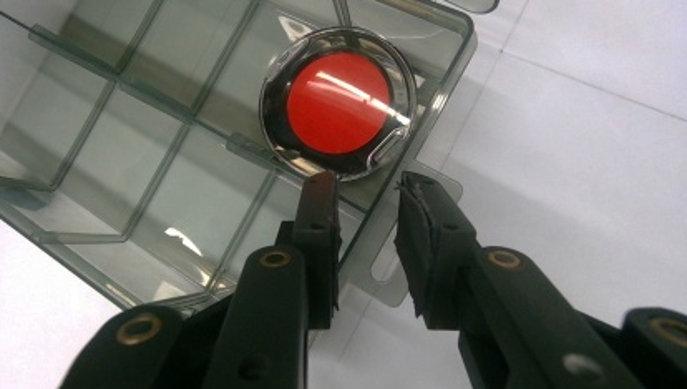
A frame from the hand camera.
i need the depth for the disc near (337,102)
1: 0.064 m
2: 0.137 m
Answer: 2
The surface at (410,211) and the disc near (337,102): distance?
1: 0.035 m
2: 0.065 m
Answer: 2
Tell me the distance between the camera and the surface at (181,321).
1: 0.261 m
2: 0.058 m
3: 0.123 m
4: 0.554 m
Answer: 2
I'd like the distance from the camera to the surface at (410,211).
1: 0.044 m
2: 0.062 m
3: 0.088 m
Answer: 3
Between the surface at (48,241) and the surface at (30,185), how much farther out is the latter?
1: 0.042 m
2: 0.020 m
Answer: 1
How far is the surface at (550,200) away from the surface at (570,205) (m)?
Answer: 0.007 m
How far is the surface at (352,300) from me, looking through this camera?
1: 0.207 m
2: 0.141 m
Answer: 2
